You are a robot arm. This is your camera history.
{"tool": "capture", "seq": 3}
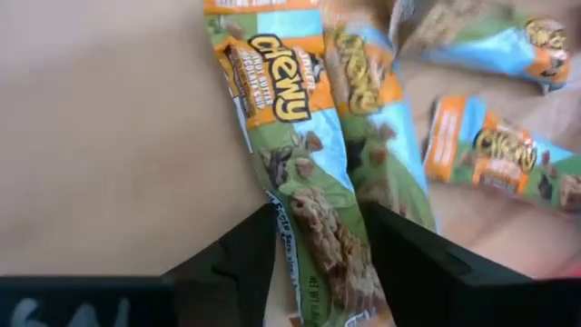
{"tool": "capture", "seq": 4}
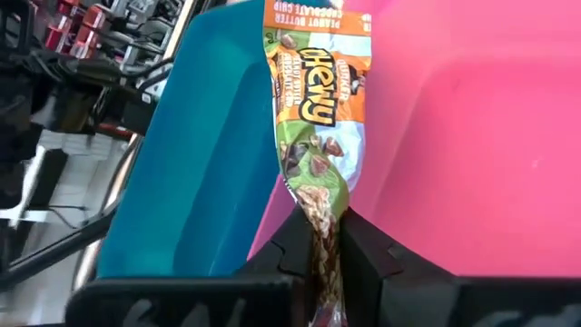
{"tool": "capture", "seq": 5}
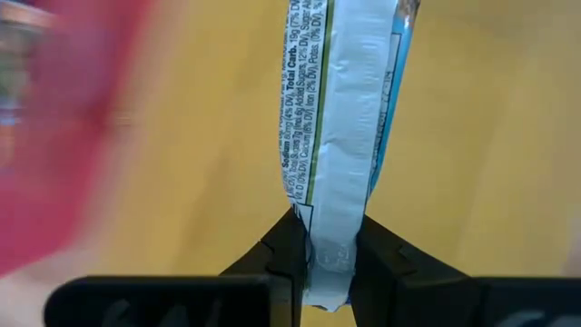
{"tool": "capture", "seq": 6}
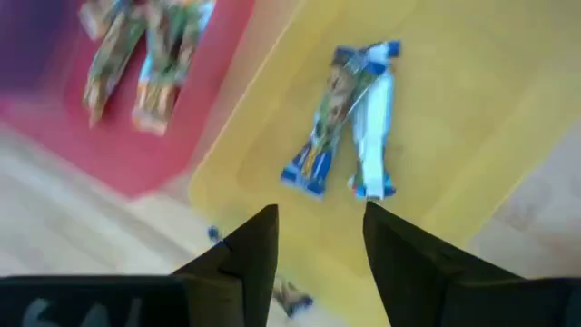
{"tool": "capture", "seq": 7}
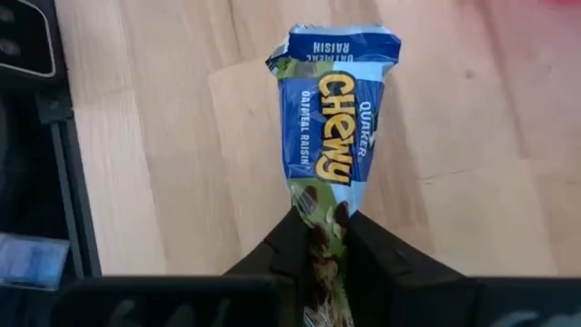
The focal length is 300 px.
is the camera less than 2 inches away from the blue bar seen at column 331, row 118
No
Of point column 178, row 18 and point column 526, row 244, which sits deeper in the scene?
point column 178, row 18
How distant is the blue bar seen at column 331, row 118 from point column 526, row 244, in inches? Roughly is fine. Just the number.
4
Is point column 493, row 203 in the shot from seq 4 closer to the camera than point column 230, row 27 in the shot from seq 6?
Yes
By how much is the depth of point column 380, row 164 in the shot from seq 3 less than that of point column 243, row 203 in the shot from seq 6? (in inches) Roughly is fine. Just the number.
7
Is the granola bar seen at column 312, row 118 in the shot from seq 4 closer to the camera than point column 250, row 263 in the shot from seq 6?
No
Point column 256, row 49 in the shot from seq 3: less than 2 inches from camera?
No
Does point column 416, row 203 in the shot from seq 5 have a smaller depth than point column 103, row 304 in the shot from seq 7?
No
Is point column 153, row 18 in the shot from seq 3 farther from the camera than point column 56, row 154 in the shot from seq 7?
No
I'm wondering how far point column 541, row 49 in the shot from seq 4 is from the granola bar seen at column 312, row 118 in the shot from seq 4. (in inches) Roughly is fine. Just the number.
4
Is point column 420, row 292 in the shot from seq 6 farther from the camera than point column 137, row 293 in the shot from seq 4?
Yes
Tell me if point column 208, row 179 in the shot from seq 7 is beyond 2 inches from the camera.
Yes
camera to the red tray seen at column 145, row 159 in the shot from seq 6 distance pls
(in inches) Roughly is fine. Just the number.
12
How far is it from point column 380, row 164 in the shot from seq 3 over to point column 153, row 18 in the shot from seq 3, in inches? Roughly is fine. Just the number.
4
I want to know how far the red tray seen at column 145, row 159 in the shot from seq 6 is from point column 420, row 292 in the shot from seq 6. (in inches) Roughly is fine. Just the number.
12
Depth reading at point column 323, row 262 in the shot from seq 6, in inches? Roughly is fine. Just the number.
10
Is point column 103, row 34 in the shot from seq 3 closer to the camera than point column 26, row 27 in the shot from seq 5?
Yes
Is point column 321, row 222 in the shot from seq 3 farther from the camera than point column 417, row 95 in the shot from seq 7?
No
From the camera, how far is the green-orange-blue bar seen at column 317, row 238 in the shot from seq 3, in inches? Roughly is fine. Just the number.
4
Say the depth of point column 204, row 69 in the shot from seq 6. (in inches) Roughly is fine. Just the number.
10
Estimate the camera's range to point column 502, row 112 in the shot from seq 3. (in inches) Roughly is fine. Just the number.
5
